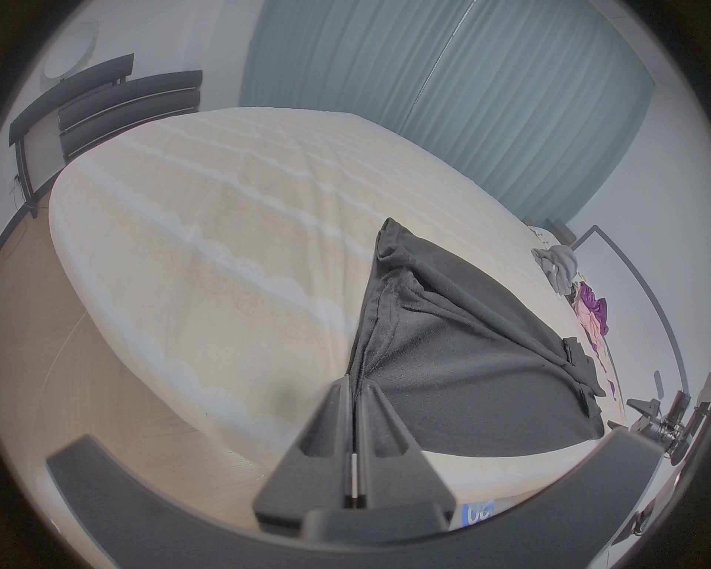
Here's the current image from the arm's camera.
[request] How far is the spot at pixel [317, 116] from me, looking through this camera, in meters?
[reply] 0.551
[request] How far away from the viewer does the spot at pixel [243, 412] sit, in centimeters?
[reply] 7.5
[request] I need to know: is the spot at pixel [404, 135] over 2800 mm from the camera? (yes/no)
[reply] No
